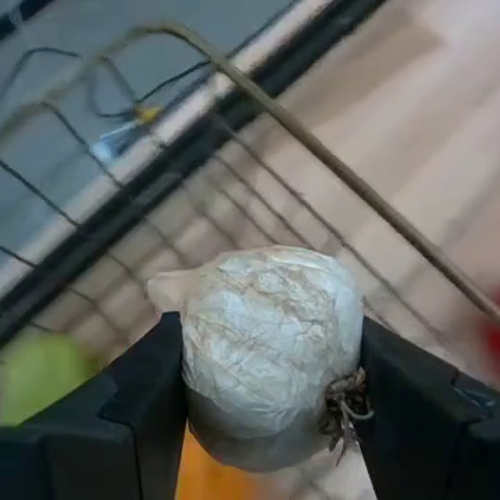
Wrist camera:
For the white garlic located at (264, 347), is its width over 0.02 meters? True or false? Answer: True
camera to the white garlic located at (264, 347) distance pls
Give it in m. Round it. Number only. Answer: 0.08
